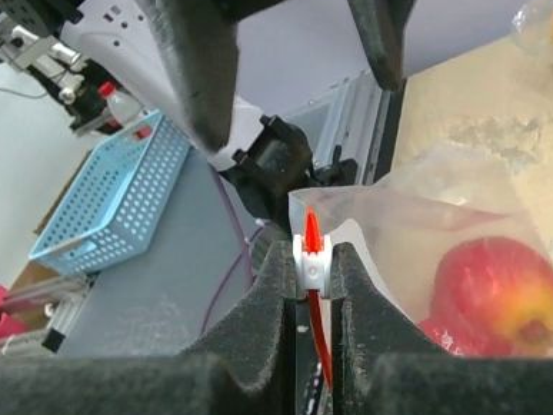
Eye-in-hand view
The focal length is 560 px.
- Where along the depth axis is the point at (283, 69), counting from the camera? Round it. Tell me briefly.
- The depth of the point at (283, 69) is 86 cm.
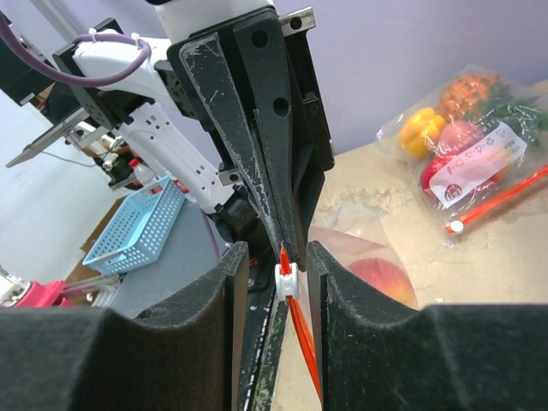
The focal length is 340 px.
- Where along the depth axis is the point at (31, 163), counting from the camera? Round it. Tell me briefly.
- The depth of the point at (31, 163) is 262 cm.
